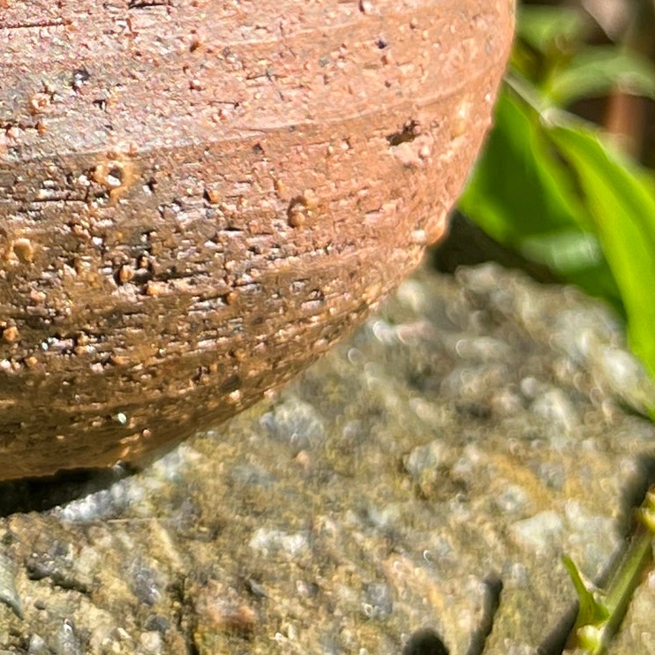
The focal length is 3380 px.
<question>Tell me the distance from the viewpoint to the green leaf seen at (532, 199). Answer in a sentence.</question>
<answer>The camera is separated from the green leaf seen at (532, 199) by 24 centimeters.</answer>
